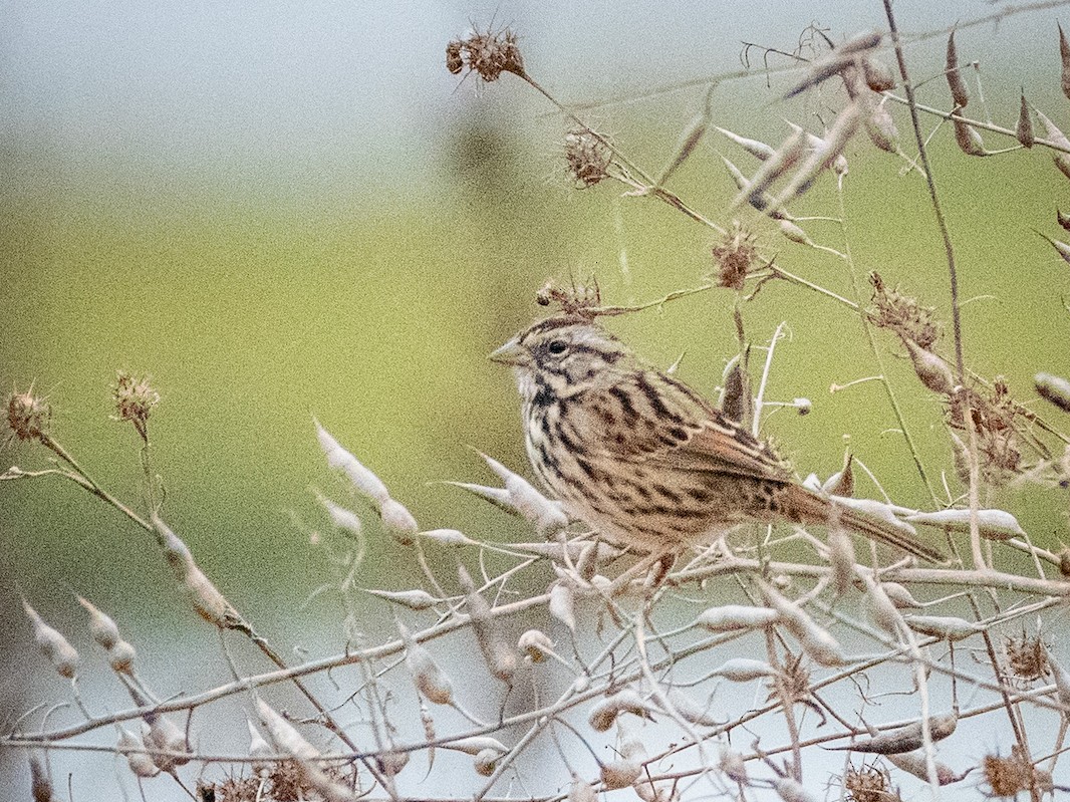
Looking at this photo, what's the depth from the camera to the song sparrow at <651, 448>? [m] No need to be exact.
approx. 0.55 metres

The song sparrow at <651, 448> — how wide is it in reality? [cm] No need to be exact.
approx. 5 centimetres

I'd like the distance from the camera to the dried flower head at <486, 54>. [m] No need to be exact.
approx. 0.55 metres

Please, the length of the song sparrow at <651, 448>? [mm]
approx. 152 millimetres

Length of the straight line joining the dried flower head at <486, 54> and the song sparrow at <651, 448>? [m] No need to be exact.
approx. 0.13 metres

